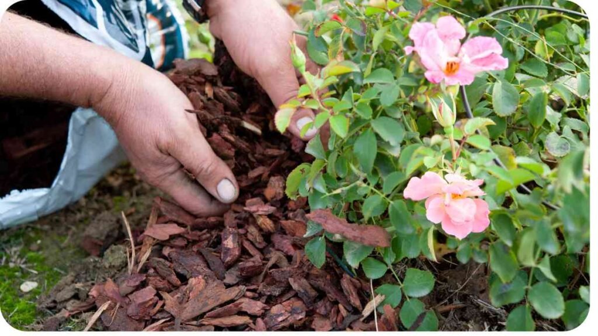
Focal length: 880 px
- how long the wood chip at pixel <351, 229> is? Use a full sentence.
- The physical length of the wood chip at pixel <351, 229> comes to roughly 2.7 in.
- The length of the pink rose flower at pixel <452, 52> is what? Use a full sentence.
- At its longest, the pink rose flower at pixel <452, 52> measures roughly 2.8 in.
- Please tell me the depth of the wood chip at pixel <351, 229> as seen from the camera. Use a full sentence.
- From the viewpoint of this photo, the wood chip at pixel <351, 229> is 27.6 in away.
